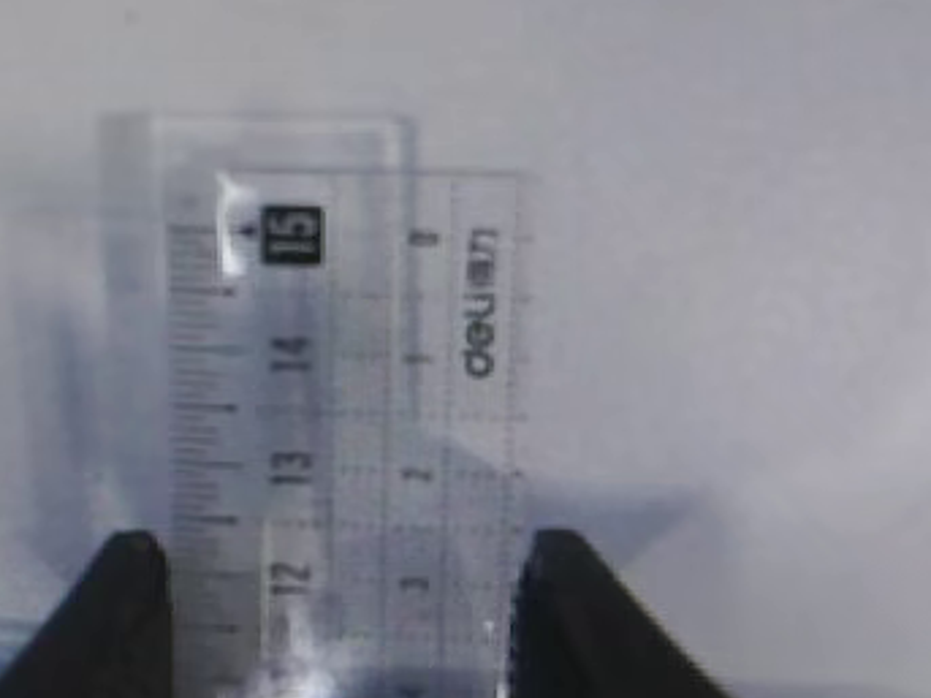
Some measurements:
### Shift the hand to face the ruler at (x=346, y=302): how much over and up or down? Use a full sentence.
The lateral and vertical move bringing the gripper in line with the ruler at (x=346, y=302) is 0.1 cm to the right and 2.4 cm up.

